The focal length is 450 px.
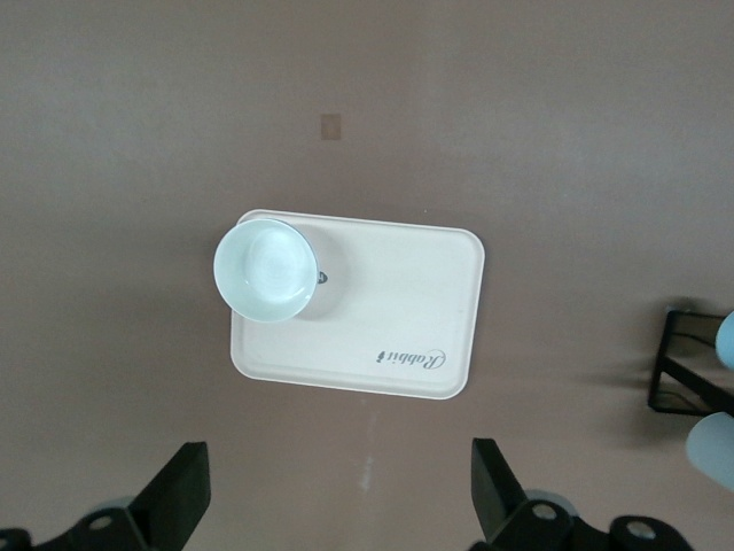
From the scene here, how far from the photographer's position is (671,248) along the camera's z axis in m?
0.53

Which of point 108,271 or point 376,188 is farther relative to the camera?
point 108,271

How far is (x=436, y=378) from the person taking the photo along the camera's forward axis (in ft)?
1.89

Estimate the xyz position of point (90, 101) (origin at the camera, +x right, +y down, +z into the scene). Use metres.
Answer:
(-0.343, -0.218, 0.538)

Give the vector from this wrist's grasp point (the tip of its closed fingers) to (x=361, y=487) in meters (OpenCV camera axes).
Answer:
(-0.002, 0.225, 0.452)

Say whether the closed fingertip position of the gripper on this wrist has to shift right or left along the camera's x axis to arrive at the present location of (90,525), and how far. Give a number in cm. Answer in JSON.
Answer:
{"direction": "left", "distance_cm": 5.4}

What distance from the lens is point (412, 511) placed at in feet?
2.03

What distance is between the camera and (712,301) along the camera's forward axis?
1.765 ft

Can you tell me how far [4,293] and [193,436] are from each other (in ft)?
1.05

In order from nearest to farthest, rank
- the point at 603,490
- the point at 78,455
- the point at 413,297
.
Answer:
the point at 413,297
the point at 603,490
the point at 78,455

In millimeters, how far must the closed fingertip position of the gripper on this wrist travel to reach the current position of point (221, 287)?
388

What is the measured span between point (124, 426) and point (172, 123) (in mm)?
419

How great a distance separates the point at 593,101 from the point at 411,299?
0.31m

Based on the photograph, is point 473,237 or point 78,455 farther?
point 78,455

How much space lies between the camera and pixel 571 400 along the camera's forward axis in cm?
57.4

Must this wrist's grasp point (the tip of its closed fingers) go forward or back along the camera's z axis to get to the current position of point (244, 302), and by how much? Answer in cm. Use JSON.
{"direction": "forward", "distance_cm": 36.6}

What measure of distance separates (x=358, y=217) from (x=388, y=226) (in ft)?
0.12

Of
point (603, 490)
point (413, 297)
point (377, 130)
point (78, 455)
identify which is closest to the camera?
point (377, 130)

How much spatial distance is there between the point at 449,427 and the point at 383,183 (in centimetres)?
33.0

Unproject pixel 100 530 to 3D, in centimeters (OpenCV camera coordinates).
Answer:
(-6.1, 5.7, 10.0)

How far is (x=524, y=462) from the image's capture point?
0.59 meters

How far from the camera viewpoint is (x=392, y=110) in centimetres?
51.8

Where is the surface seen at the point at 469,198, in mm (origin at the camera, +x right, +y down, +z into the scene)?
(119, -99, 532)

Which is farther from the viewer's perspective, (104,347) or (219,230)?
(104,347)

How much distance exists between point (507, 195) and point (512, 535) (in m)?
0.48

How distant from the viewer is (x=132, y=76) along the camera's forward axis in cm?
52.9

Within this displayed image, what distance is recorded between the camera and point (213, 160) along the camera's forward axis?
542 mm
